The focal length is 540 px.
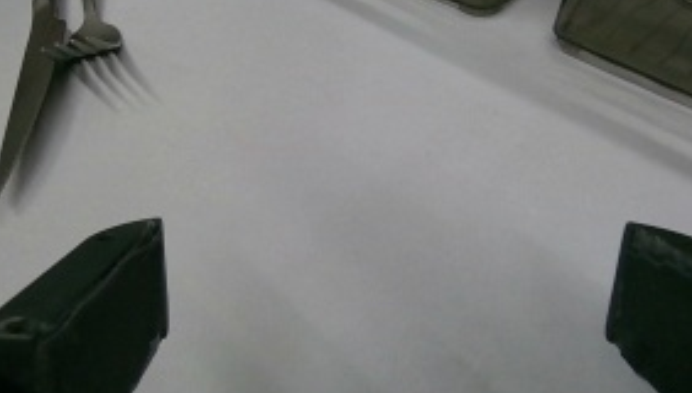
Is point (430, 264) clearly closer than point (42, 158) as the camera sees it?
Yes

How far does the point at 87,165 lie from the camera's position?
181 mm

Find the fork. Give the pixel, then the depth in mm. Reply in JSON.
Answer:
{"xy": [94, 30], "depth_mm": 230}

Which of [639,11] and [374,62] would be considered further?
[374,62]

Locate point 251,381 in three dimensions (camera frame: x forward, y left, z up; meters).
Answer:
(0.128, 0.023, -0.045)

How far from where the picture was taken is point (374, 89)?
19.6 cm

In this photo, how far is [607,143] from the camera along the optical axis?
0.172 meters

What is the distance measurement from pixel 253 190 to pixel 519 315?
0.283 ft

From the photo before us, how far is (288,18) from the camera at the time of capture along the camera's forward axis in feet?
0.759

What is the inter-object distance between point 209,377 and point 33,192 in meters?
0.095

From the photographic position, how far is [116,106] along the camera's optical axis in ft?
0.655

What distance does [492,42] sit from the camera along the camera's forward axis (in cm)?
21.0

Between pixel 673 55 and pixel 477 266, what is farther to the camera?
pixel 673 55

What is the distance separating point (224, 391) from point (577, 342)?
0.283 ft

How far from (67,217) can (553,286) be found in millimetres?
145

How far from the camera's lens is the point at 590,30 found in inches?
7.51

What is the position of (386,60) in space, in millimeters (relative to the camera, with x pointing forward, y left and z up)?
(207, -15, 52)

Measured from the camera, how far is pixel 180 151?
0.182m
